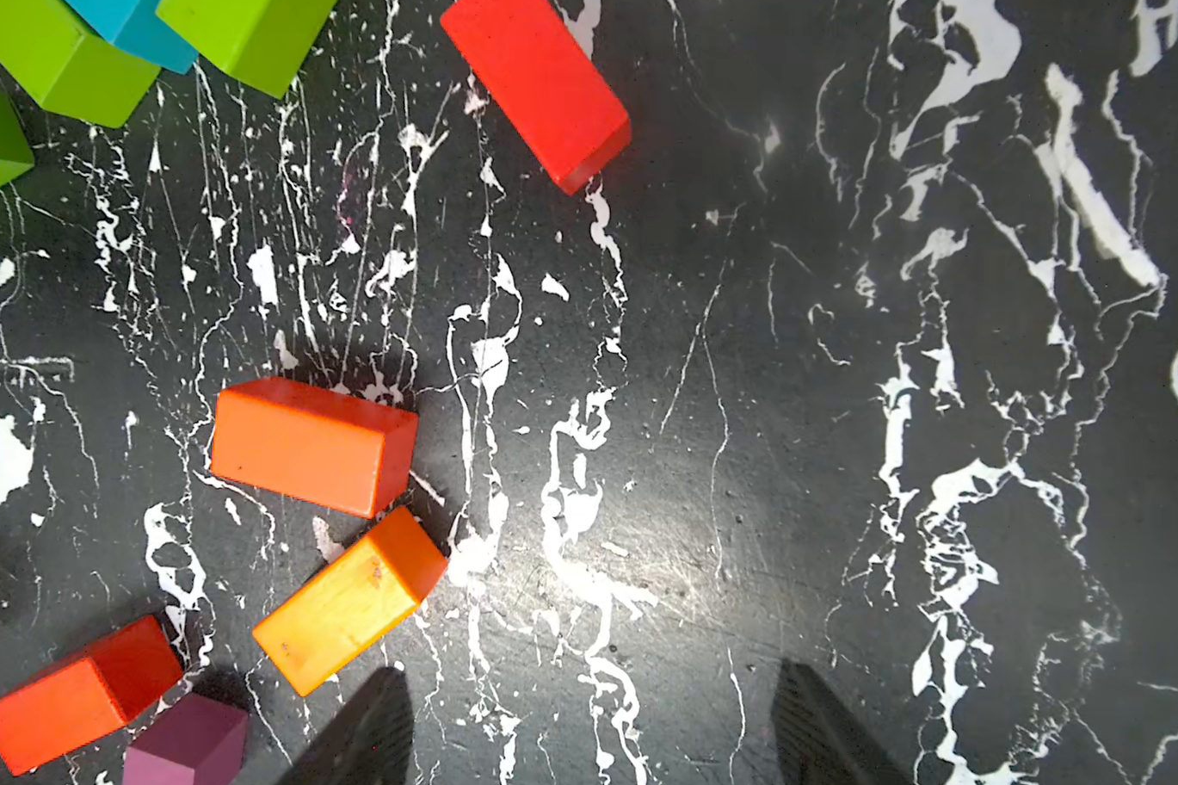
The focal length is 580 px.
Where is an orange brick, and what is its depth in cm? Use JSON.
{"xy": [381, 580], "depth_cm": 19.9}
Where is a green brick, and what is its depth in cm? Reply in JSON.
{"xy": [77, 74], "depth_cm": 19.1}
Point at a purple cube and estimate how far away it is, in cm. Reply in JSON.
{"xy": [186, 752], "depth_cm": 22.4}
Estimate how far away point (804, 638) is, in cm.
21.7
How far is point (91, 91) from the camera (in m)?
0.199
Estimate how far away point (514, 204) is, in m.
0.207
